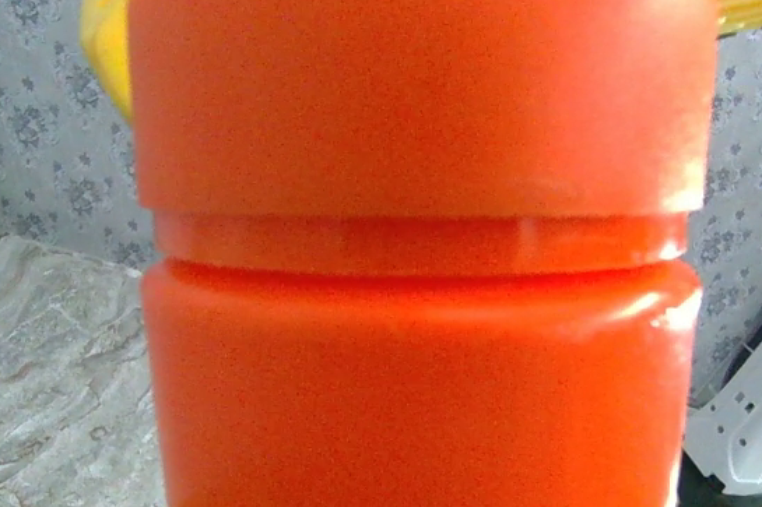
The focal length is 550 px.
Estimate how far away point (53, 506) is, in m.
0.376
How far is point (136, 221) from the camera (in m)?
0.658
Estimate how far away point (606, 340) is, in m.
0.048
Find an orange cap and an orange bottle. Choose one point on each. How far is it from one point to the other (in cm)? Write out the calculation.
Orange cap: pixel (455, 102), depth ≈ 4.3 cm
Orange bottle: pixel (421, 193), depth ≈ 4.4 cm
Offset across the image ≈ 0.7 cm
Depth offset = 4.4 - 4.3 = 0.1 cm
Straight-line distance = √(offset across the image² + depth offset²) = √(0.7² + 0.1²) = 0.7 cm
